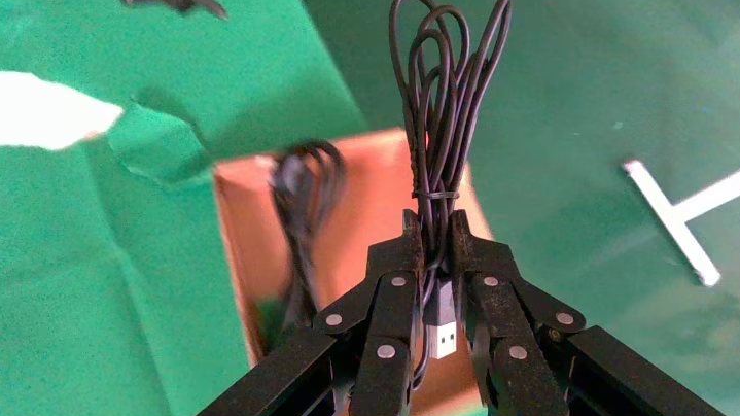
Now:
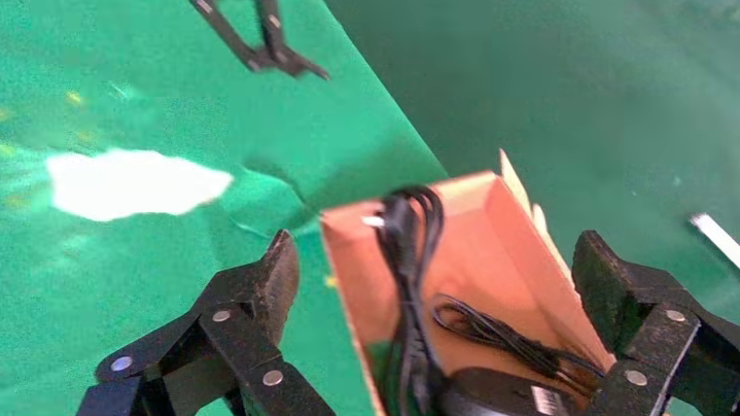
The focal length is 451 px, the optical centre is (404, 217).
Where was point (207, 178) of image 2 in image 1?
[93, 110]
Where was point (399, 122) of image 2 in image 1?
[318, 59]
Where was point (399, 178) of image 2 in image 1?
[314, 123]
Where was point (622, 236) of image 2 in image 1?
[556, 175]
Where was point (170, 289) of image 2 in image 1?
[46, 236]
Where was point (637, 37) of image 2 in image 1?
out of view
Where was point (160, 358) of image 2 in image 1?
on the gripper
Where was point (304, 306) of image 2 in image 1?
[193, 258]
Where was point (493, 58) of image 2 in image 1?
out of view
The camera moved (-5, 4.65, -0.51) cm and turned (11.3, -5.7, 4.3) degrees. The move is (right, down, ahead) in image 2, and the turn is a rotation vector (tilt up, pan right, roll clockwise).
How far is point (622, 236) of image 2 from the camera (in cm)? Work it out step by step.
Same point in image 1: (556, 175)
Lens distortion: small
Without the rotation = (556, 175) rotated by (-11.3, 5.7, -4.3) degrees = (607, 251)
Disparity in x = 607 - 622 = -15 px
Pixels from centre = 607 - 404 = 203 px
Depth = (focal length * move right - pixels from centre * move ahead) / disparity = (451 * (-5) - 203 * (-0.51)) / (-15) = (-2255 - (-103.53)) / (-15) = -2151.47 / (-15) = 143.4 cm
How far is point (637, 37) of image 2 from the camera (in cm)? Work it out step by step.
Same point in image 1: out of view, so can't triangulate
Depth ≈ 220.2 cm
